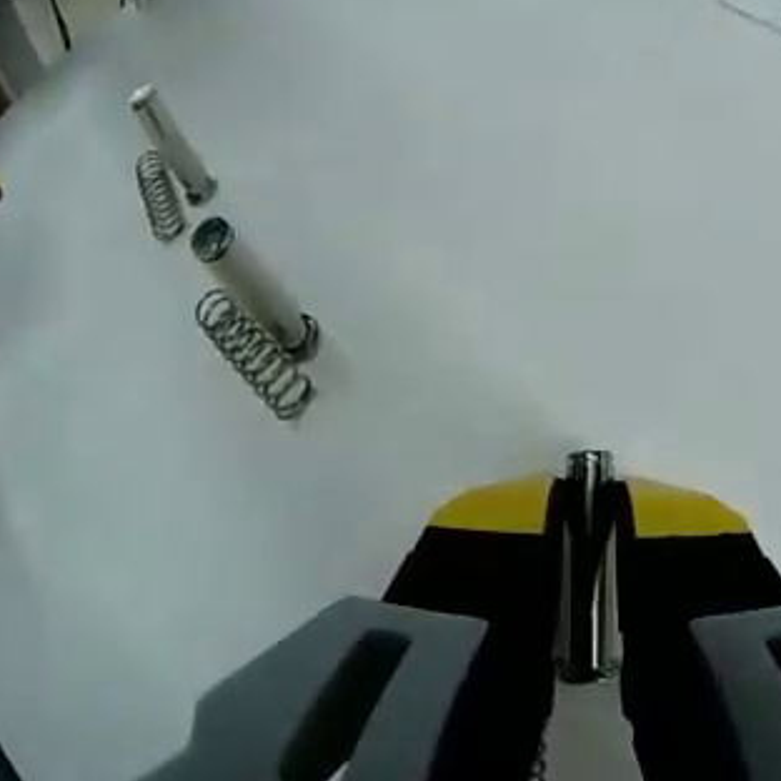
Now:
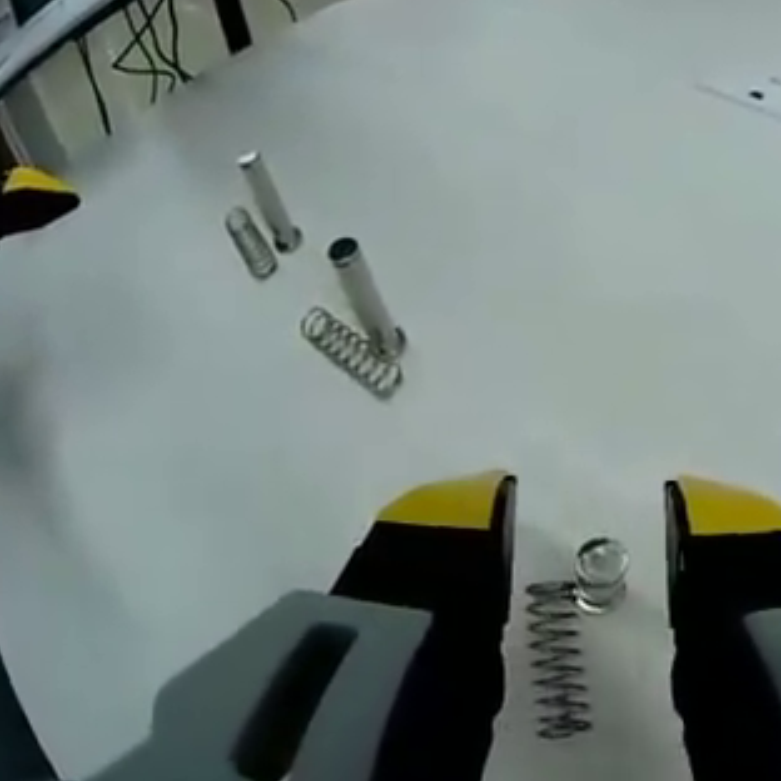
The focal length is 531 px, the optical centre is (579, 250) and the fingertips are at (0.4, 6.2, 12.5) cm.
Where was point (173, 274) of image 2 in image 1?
[82, 235]
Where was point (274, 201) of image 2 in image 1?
[182, 150]
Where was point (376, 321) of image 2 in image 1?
[276, 315]
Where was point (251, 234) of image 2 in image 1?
[161, 184]
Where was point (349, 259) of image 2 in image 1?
[222, 250]
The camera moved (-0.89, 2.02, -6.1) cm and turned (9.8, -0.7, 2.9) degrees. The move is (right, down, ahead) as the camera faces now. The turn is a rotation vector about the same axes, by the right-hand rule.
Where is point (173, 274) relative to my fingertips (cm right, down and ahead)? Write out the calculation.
Match in image 1: (82, 235)
Lens distortion: too large to triangulate
Depth by eye: about 23.8 cm
Right of the camera: about -23.1 cm
Down from the camera: about 1.3 cm
From the fingertips = (right, down, depth) - fingertips = (-23.1, 1.3, 23.8) - (0.4, 6.2, 12.5) = (-23.5, -4.9, 11.3) cm
Would the fingertips close on that exact spot? no
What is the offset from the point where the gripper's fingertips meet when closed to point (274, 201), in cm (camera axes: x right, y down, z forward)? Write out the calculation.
Match in image 1: (182, 150)
Lens distortion: too large to triangulate
Depth by eye: about 23.2 cm
Right of the camera: about -15.2 cm
Down from the camera: about -2.5 cm
From the fingertips = (right, down, depth) - fingertips = (-15.2, -2.5, 23.2) - (0.4, 6.2, 12.5) = (-15.6, -8.7, 10.7) cm
Would the fingertips close on that exact spot? no
